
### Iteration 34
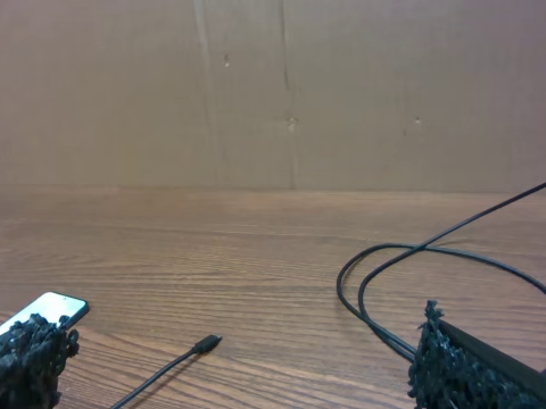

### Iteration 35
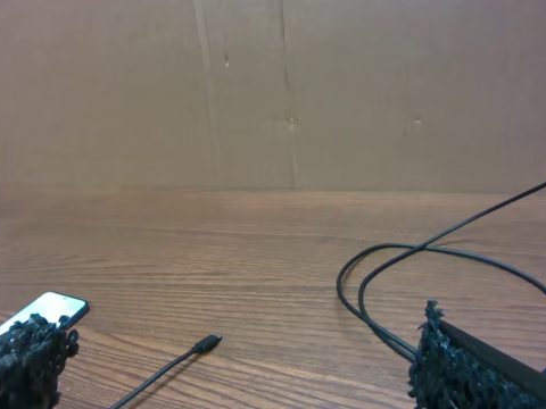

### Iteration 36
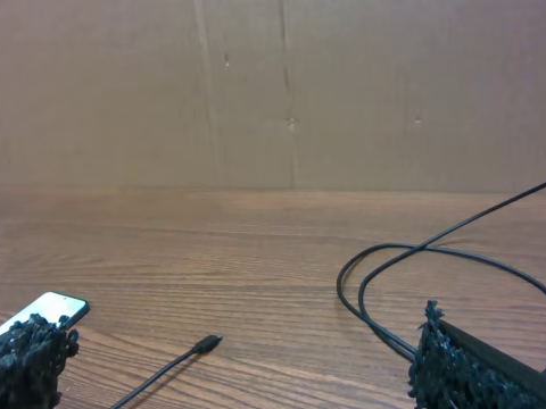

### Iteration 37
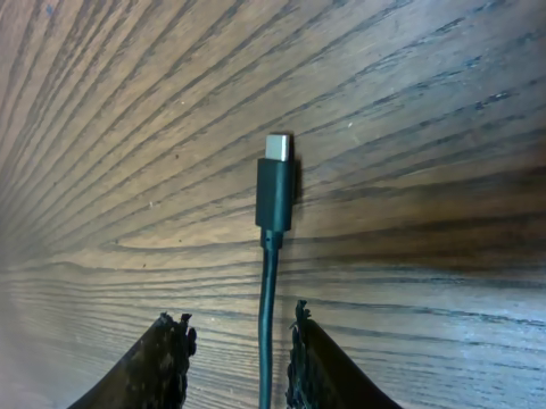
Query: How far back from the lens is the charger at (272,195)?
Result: 10.8 cm
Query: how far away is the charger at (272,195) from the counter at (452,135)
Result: 4.8 cm
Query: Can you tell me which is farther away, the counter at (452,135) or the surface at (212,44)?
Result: the surface at (212,44)
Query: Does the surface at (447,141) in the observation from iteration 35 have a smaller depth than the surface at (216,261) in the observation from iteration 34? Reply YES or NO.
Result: NO
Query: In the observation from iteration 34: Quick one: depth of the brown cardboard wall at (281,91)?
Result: 60.4 cm
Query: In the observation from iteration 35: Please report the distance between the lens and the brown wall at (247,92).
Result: 62.0 cm
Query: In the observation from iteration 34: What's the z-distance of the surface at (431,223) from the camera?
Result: 51.3 cm
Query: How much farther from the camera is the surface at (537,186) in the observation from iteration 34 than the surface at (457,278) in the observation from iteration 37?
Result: 46.4 cm
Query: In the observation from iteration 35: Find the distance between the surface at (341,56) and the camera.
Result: 55.8 cm
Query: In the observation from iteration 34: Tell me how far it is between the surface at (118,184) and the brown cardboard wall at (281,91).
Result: 41.6 cm
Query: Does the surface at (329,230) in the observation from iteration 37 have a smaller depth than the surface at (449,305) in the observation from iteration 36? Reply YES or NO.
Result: YES
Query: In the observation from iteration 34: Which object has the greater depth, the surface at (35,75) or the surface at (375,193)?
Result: the surface at (35,75)
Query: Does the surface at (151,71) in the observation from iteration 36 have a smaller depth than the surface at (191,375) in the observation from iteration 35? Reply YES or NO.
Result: NO
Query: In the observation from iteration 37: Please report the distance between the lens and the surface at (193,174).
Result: 13.4 cm
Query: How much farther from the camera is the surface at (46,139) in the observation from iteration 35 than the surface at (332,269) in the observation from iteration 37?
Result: 67.0 cm
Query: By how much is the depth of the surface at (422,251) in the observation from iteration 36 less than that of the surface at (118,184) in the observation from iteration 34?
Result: 32.6 cm
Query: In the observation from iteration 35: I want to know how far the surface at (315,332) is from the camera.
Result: 35.2 cm
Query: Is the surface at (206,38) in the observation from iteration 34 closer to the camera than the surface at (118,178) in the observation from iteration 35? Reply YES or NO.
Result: YES
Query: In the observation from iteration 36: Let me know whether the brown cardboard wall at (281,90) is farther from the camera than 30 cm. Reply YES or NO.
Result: YES
